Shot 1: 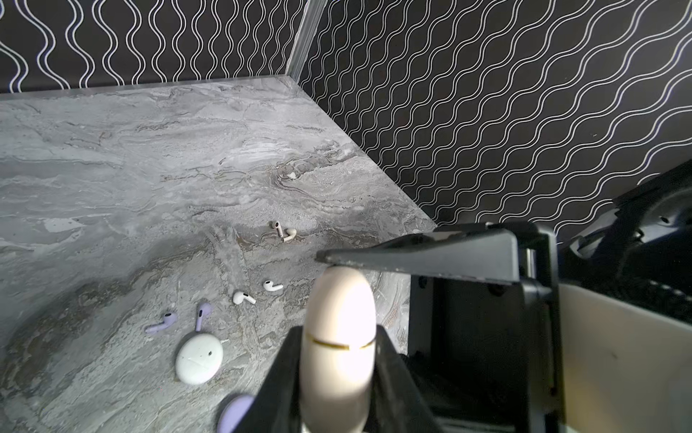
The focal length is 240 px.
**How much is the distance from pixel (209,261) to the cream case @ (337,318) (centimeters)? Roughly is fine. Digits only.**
36

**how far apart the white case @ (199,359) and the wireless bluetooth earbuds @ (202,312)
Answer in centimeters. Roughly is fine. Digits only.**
5

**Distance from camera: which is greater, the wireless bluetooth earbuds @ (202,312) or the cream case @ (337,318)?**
wireless bluetooth earbuds

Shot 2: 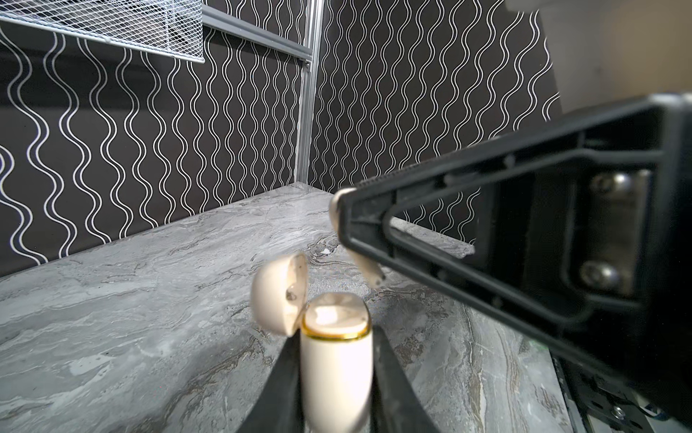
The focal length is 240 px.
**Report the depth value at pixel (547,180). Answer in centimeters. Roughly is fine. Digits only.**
7

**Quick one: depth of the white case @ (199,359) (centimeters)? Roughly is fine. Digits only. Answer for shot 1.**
28

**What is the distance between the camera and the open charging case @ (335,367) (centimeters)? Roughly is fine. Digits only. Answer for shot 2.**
6

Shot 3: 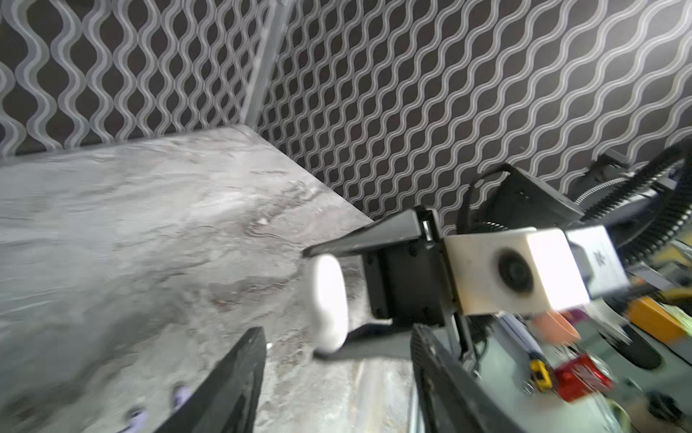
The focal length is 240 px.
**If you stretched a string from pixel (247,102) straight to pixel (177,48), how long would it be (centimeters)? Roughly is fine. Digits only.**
29

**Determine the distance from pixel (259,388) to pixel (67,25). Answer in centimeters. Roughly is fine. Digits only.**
58

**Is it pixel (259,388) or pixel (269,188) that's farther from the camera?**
pixel (269,188)

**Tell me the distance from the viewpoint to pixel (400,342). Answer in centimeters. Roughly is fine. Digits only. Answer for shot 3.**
14

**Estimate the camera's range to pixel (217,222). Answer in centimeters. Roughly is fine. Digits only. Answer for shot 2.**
55

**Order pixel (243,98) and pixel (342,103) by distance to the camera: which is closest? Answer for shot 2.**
pixel (243,98)

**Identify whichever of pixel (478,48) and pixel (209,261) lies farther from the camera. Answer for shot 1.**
pixel (478,48)

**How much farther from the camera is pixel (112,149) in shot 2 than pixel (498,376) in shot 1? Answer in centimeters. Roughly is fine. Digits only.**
34

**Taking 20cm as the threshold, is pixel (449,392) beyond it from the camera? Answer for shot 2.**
Yes

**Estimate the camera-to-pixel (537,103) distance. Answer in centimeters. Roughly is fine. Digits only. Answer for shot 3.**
55

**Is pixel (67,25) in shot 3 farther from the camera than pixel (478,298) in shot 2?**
Yes

